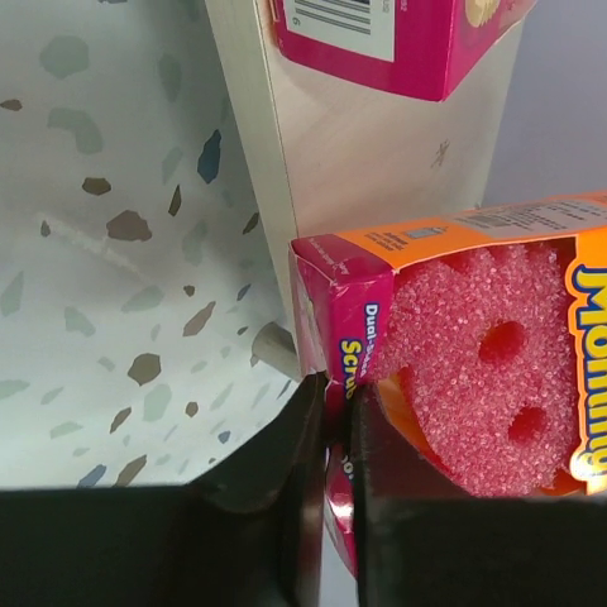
- If I want to set a napkin beside the sponge pack located at (531, 331) on the side facing the magenta pack located at (402, 47), which side of the sponge pack located at (531, 331) is that in the image, right or left?
= left
- Which edge of the photo, left or right, is the sponge pack located at (531, 331) farther from?
= left
- If this scene were split into depth-ordered layers for compositing, would the layer for the magenta pack located at (402, 47) sit above the layer for the sponge pack located at (531, 331)?
= yes
- In 'the magenta pack located at (402, 47) is ___ the camera than the sponge pack located at (531, 331)', which phrase, closer to or farther from, would make the sentence wrong?
= farther from
